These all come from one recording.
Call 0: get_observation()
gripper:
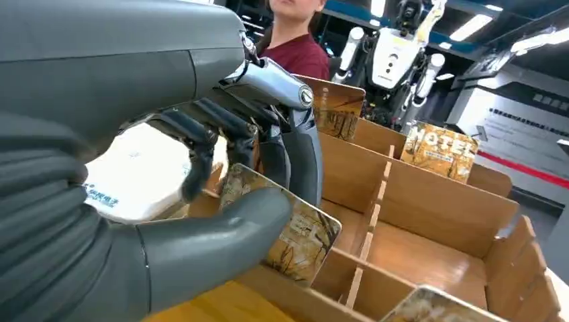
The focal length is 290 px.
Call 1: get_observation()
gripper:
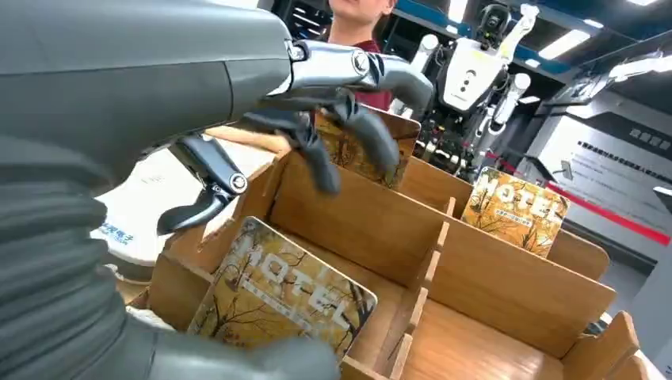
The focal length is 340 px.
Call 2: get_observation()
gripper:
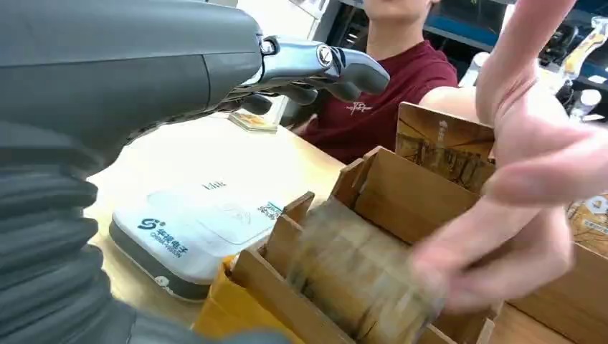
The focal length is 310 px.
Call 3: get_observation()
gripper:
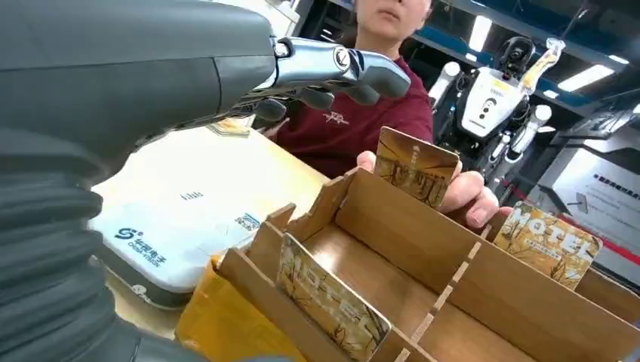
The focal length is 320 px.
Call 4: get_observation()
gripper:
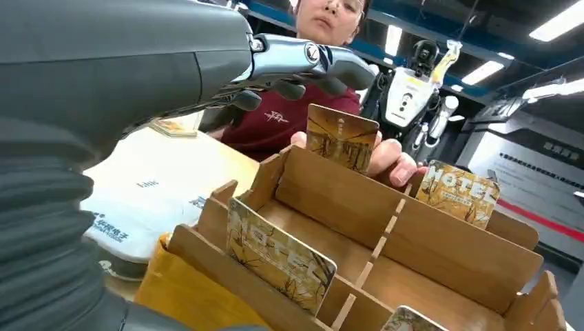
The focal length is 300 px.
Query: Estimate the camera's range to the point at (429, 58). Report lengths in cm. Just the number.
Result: 165
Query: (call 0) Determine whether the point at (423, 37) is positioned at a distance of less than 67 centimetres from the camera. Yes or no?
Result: No.
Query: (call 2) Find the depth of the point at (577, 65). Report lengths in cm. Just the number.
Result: 133
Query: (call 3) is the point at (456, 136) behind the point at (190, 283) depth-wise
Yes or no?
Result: Yes.
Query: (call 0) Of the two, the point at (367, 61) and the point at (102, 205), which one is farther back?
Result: point at (367, 61)
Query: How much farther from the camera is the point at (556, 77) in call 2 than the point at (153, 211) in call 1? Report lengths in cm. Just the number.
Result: 112
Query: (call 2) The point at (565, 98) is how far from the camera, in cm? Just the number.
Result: 140
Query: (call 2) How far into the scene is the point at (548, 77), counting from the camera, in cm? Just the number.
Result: 138
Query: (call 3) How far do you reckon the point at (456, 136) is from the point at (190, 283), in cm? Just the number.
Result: 172
